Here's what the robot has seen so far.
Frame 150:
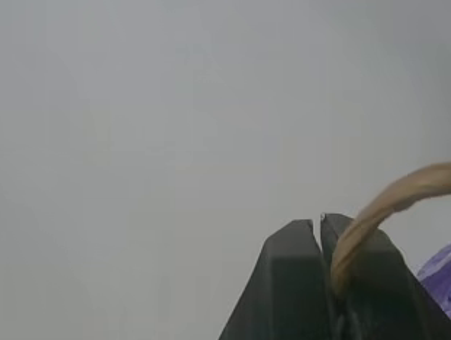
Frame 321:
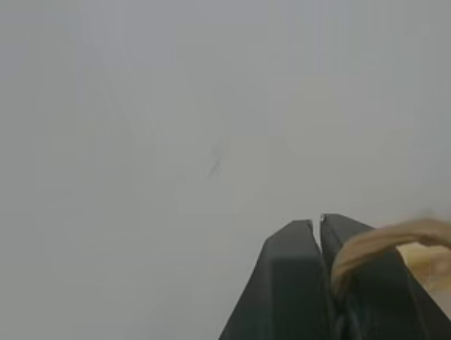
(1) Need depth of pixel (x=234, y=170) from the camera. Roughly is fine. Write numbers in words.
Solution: Seventy-six centimetres
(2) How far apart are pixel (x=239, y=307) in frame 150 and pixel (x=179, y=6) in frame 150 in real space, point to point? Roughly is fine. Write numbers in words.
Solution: Eighty-nine centimetres
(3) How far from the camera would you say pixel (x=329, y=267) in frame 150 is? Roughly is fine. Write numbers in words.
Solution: Seven centimetres
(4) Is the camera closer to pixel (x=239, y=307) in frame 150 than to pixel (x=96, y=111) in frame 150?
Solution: Yep
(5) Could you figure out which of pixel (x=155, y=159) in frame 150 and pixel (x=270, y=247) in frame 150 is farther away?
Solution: Pixel (x=155, y=159) in frame 150
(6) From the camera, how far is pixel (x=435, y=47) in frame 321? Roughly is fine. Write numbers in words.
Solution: Eighty-five centimetres
